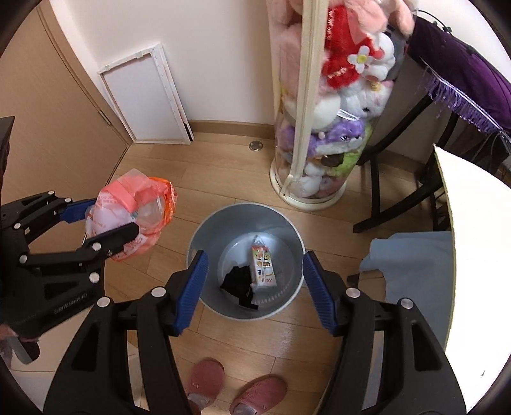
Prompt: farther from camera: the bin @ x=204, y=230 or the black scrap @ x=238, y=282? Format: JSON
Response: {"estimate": "black scrap"}

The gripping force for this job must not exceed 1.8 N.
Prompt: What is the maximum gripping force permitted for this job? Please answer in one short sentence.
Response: The maximum permitted gripping force is 1.8 N.

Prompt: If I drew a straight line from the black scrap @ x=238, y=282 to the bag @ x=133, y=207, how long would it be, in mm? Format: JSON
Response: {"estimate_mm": 466}

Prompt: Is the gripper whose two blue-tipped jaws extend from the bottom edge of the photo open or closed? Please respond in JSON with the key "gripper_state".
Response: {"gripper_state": "open"}

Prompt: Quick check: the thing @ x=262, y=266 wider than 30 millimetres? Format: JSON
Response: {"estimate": true}

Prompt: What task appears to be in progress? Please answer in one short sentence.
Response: The robot appears to be putting rubbish into a grey bin.

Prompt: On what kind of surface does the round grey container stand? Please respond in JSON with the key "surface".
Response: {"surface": "light wood-look floor"}

